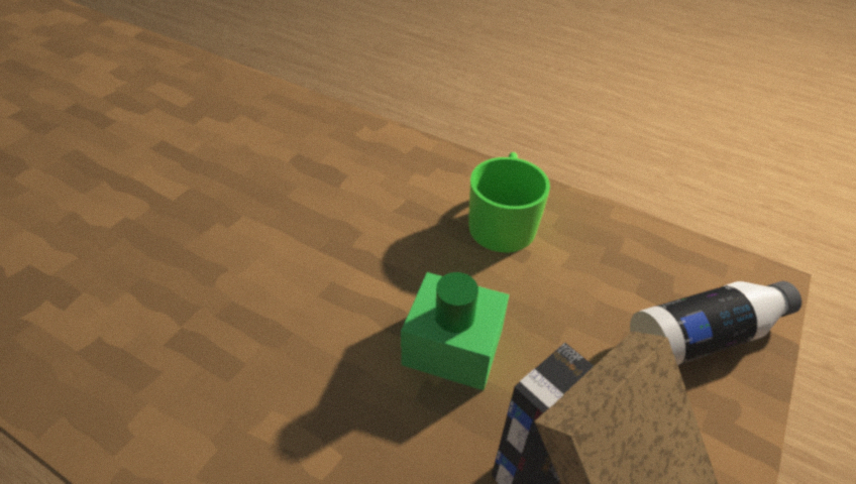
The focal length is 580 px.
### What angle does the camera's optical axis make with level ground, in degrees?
47

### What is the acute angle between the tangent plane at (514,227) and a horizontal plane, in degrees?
87

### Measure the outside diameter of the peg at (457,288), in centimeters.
3.2

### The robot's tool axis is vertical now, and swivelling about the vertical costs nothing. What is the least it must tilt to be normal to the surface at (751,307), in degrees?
23

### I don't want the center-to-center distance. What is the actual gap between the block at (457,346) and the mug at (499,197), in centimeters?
8.8

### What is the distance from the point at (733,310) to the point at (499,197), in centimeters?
24.9

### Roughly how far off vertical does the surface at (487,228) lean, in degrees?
4

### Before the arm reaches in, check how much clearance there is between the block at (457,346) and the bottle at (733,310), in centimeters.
10.9

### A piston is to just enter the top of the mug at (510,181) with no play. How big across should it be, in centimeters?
7.0

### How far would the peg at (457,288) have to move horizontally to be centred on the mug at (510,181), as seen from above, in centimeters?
16.3

